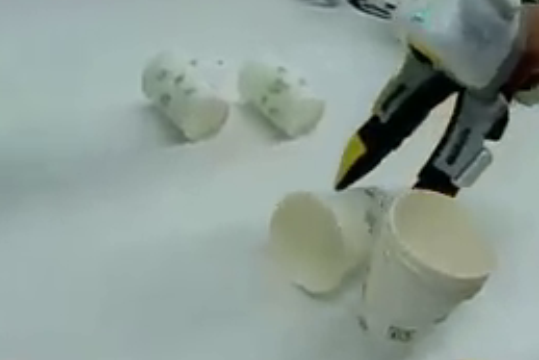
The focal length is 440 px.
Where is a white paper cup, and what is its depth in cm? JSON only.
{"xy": [273, 88], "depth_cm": 47.5}
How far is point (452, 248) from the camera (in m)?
0.241
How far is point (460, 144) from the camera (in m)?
0.281
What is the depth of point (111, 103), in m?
0.488
